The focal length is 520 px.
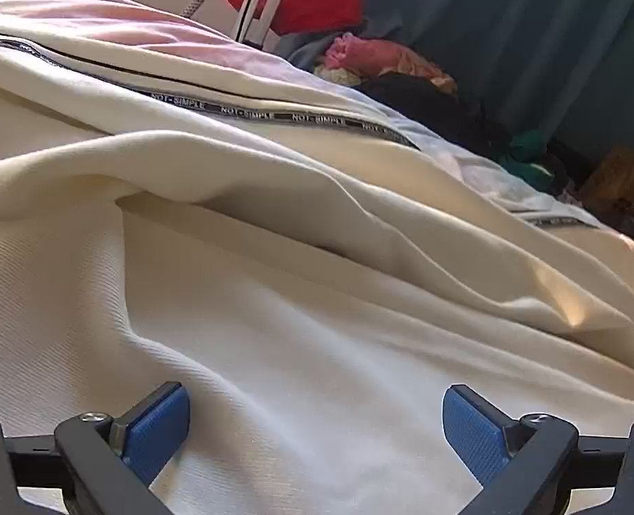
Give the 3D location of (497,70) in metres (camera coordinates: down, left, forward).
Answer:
(-0.629, -0.604, 1.576)

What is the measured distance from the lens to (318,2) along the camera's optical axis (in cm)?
119.6

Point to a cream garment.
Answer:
(52,216)

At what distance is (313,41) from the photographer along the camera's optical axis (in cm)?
137.3

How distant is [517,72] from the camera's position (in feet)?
5.174

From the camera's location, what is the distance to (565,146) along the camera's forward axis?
1.709 meters

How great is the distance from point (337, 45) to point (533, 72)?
721 millimetres

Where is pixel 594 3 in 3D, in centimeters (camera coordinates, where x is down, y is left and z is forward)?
(-88.4, -95.3, 143.3)

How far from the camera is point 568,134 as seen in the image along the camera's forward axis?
168.8 centimetres

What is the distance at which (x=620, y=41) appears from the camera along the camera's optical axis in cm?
149.8

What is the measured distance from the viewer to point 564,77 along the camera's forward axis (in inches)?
62.04

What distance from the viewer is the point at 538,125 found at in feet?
5.470
